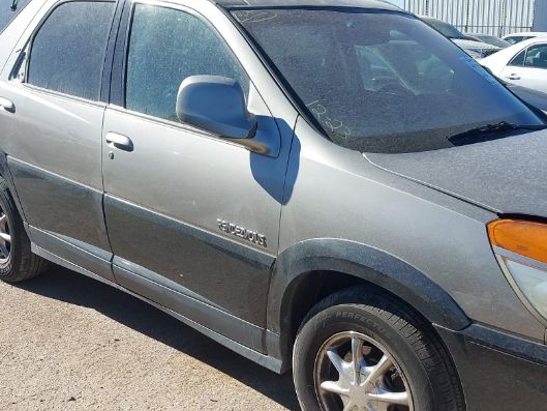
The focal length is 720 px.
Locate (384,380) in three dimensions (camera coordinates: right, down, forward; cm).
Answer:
(42, 66, 269)

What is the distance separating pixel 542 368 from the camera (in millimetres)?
2212

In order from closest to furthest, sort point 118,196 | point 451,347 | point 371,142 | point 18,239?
point 451,347 < point 371,142 < point 118,196 < point 18,239

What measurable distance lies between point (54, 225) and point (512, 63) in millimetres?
7667

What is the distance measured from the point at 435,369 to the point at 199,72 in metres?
1.75

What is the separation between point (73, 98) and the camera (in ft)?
13.2

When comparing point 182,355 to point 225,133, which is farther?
point 182,355

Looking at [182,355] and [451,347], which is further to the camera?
[182,355]

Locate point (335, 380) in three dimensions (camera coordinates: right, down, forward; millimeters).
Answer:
(251, 707, 2897)

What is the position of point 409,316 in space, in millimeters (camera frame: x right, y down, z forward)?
(484, 393, 2527)

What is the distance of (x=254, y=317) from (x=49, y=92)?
1.93 meters

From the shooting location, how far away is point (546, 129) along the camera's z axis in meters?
3.43

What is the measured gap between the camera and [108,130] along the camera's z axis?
12.2ft

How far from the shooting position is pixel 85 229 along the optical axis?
4026 millimetres

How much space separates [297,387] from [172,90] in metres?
1.51

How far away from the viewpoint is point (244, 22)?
3.31 meters

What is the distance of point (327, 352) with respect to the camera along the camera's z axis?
2854 millimetres

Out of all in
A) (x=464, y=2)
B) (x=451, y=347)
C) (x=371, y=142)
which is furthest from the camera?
(x=464, y=2)

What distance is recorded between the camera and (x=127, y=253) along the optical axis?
3.75m

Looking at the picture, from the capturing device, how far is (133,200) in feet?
11.8

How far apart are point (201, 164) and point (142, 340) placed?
1.43 m

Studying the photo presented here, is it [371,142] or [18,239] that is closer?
[371,142]

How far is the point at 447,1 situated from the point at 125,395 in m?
32.2
